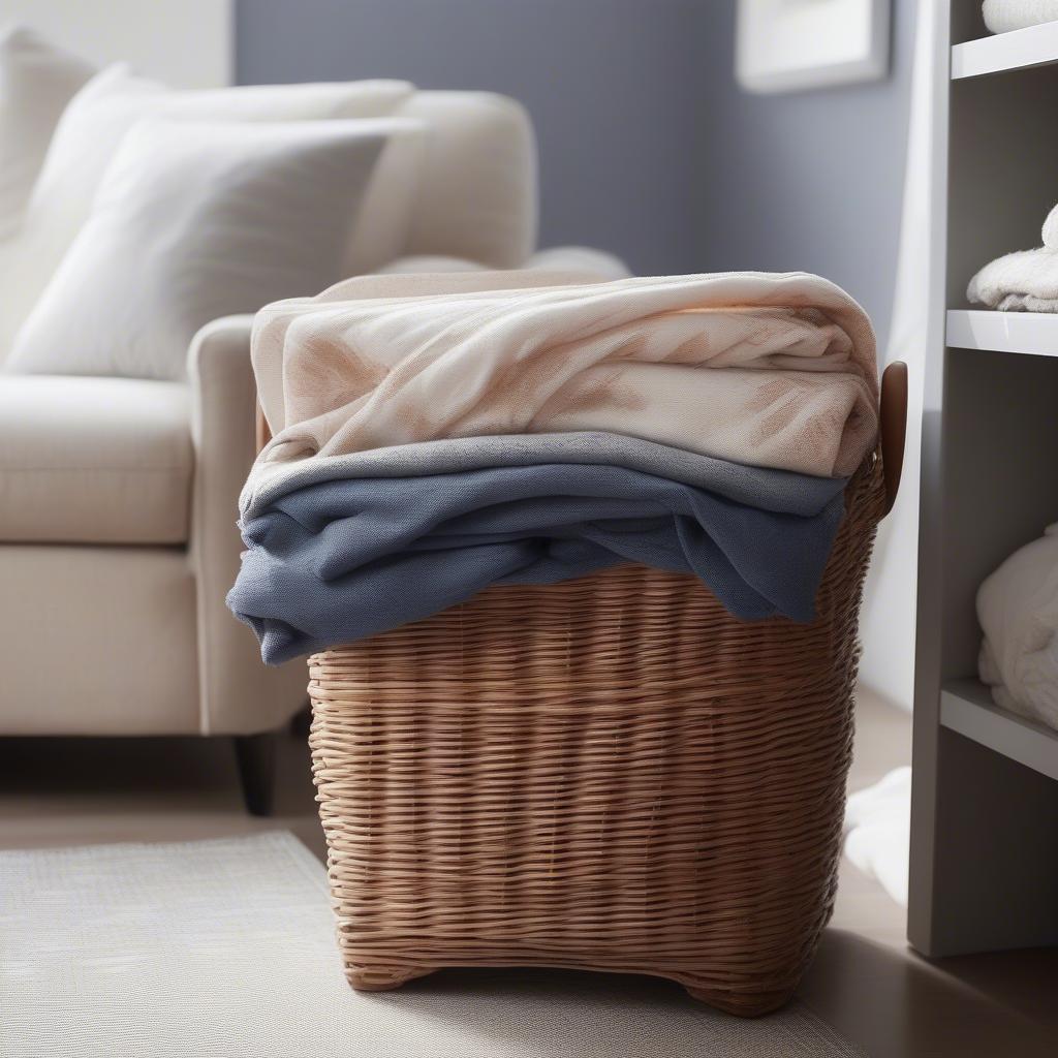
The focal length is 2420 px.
length (the white throw pillow near [196, 239]) = 1.6 ft
length (the blue folded blanket near [516, 539]) = 1.4 ft
length (the pink-toned blanket near [574, 365]) = 1.5 ft
the wicker basket near [600, 778]_width = 1.4 ft
